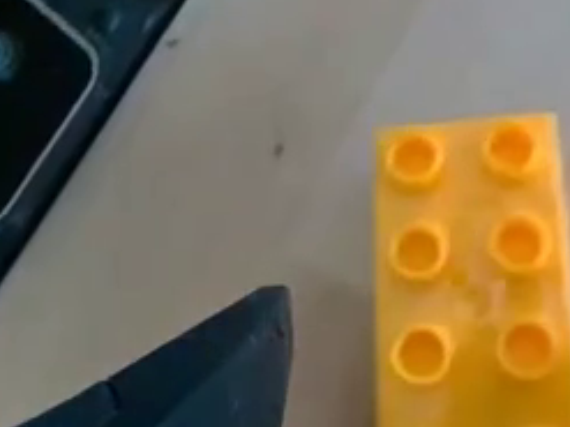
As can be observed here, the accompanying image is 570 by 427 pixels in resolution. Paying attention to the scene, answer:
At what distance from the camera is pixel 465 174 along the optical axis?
0.121 meters

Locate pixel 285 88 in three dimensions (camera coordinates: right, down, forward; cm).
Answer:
(0.1, -2.7, 16.2)

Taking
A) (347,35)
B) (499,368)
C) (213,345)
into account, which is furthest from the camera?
(347,35)

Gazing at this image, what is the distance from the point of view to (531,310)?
0.111 meters

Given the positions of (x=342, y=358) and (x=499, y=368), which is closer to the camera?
(x=499, y=368)

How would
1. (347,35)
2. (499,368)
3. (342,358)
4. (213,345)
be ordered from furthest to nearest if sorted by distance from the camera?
(347,35) → (342,358) → (499,368) → (213,345)

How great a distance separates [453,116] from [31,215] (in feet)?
0.290

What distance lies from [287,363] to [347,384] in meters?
0.034

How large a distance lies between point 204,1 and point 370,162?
0.190 ft

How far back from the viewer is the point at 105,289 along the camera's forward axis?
0.159 metres

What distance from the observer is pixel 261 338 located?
94mm

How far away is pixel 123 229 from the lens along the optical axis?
16.3cm

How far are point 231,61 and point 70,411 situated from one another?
0.107 m

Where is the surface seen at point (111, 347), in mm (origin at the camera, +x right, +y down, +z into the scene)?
(-33, 26, 155)

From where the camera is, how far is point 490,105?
14.6cm

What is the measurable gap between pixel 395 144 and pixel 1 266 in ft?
0.292

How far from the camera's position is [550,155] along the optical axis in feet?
0.389

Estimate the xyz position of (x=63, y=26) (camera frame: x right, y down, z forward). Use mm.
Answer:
(-41, -35, 150)

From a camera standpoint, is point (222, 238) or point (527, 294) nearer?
point (527, 294)

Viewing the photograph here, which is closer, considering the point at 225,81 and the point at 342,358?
the point at 342,358

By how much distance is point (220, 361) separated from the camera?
83mm

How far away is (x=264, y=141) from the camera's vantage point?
15.9 cm
